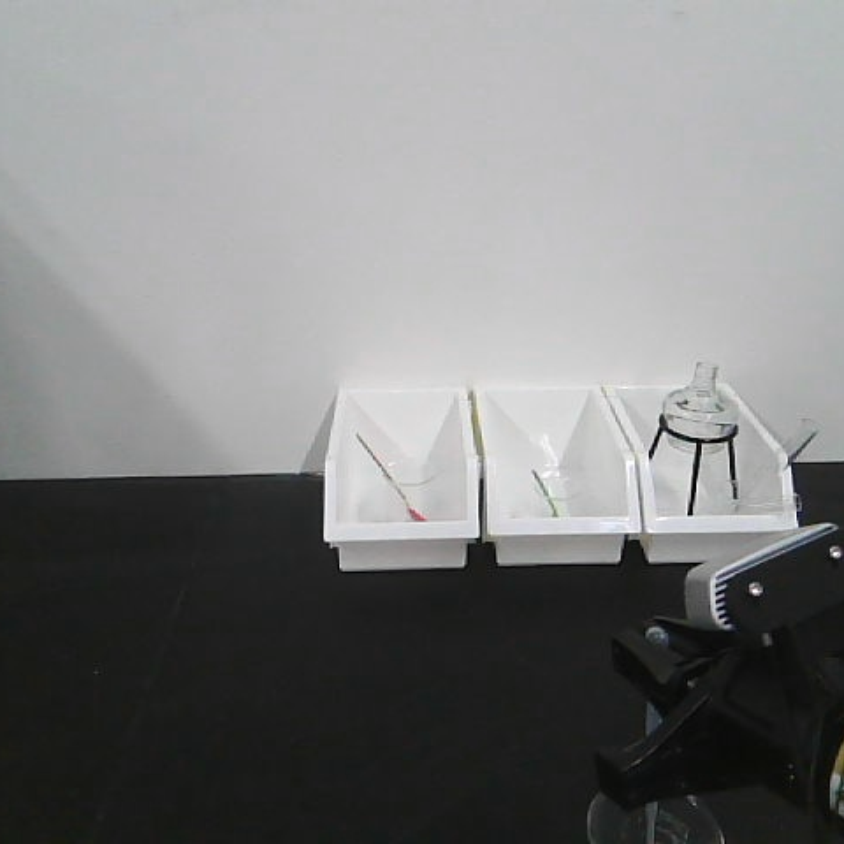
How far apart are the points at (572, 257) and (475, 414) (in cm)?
21.1
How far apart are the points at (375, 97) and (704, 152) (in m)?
0.361
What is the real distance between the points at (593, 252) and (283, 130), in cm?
36.3
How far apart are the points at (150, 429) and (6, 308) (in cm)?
20.6
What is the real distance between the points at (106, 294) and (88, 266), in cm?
3.5
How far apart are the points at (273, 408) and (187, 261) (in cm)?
19.6
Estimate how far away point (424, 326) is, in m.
1.011
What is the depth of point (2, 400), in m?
1.022
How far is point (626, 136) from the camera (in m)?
0.933
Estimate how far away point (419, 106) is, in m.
0.909
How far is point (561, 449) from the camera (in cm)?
106.8
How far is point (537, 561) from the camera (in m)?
0.894
